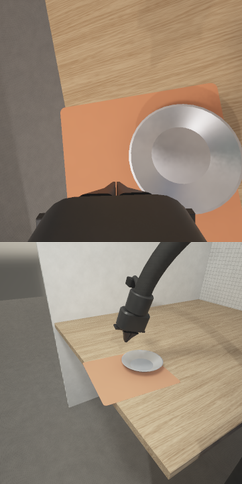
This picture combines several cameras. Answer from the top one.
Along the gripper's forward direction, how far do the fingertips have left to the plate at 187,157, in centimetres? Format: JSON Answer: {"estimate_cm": 9.1}
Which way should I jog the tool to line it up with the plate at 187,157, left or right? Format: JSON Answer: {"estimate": "right"}
